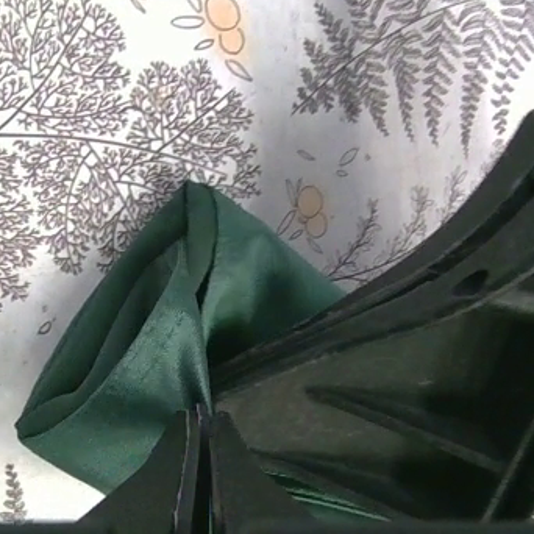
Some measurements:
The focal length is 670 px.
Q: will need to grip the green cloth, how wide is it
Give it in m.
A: 0.038
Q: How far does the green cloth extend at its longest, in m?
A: 0.080
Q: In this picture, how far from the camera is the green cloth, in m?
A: 0.166
